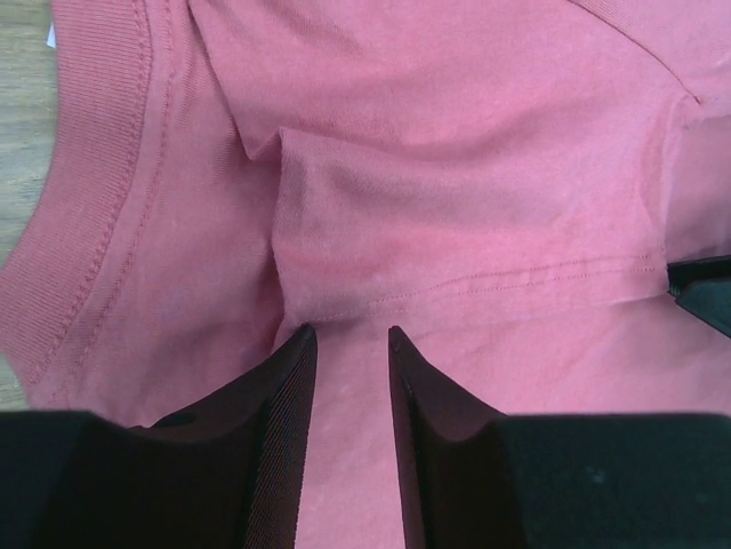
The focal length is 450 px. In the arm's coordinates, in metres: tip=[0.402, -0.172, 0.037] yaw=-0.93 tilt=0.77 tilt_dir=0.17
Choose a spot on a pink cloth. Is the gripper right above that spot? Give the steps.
Pink cloth: pixel (478, 174)
Spot straight below the gripper: (336, 326)
Offset right in the image ≈ 0.052 m
Offset up in the image ≈ 0.053 m
Image right, in the arm's axes = (cos(yaw), sin(yaw)) = (cos(-0.93), sin(-0.93)) = (0.598, -0.802)
Image up, in the arm's axes = (-sin(yaw), cos(yaw)) = (0.802, 0.598)
Move = offset right · image right + offset up · image up = 0.052 · (0.598, -0.802) + 0.053 · (0.802, 0.598) = (0.074, -0.010) m
New position = tip + move = (0.402, -0.172) + (0.074, -0.010) = (0.476, -0.182) m
Length of the move = √(0.074² + (-0.010)²) = 0.075 m
Lined up (within 0.02 m)? 0.075 ≥ 0.02, so no
